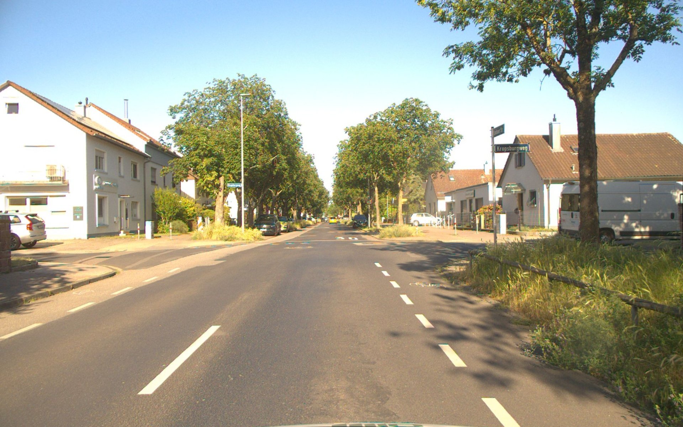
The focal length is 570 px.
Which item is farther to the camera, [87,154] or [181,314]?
[87,154]

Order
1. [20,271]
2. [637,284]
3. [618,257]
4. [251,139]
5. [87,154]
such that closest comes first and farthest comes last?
[637,284] → [618,257] → [20,271] → [87,154] → [251,139]

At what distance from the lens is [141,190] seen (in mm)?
45745

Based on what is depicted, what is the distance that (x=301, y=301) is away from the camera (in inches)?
380

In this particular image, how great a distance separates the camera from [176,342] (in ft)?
22.2

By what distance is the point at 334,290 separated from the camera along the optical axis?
1102cm

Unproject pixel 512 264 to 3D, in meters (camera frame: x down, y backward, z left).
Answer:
(0.96, -10.68, -3.08)

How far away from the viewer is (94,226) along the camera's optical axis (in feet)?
116

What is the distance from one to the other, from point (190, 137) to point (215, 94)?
9.46 m

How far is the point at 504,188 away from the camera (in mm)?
42653

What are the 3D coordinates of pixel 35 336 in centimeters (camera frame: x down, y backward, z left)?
(160, -763, 415)

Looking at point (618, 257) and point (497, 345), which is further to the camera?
point (618, 257)

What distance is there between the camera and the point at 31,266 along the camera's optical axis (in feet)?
52.6

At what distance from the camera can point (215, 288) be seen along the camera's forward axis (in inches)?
456

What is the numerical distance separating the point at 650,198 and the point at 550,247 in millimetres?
12760

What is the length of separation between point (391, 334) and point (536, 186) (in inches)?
1220

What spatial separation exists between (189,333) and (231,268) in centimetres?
818

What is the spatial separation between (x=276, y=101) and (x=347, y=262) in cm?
3151

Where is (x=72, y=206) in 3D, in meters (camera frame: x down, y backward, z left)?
(-0.17, -34.27, 16.41)

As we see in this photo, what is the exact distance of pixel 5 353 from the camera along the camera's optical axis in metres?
6.70

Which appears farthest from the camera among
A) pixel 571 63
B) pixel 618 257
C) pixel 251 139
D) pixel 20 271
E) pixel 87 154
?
pixel 251 139

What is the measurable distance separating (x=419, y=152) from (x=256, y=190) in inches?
1264

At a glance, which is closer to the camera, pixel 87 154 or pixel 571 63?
pixel 571 63
